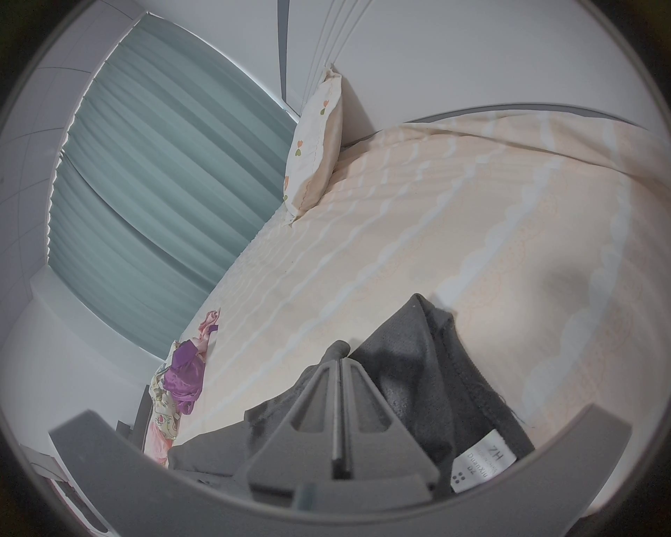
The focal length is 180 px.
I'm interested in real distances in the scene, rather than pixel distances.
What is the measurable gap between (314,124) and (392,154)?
0.231m

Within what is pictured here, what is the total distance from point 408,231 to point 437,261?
5.4 centimetres

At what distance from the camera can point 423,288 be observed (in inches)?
4.99

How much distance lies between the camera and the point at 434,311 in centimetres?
10.3

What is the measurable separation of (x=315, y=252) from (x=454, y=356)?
237 millimetres

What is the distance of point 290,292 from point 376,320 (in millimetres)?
163

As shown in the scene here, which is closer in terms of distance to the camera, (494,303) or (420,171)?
(494,303)

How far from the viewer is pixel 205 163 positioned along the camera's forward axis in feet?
3.495

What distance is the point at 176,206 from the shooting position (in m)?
1.132

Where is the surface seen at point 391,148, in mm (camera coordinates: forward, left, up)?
(338, -124, 261)

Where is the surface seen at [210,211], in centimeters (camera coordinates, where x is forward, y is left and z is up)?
(124.3, 98.8, 45.9)

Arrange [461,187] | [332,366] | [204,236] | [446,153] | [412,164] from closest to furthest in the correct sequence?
1. [332,366]
2. [461,187]
3. [446,153]
4. [412,164]
5. [204,236]

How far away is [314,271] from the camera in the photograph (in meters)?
0.255

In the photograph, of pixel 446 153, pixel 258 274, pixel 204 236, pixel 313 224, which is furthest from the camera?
pixel 204 236

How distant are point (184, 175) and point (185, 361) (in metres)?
1.427

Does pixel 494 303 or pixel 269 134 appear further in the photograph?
pixel 269 134

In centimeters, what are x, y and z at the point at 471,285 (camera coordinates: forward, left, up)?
(10.1, -9.1, -1.1)

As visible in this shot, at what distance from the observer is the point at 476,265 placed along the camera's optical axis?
4.15 inches

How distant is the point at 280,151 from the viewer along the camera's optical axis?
1212 mm

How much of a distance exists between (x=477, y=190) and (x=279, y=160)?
145.3cm

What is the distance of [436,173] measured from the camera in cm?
19.6

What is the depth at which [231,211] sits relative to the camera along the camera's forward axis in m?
1.297

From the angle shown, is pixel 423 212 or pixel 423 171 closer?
pixel 423 212
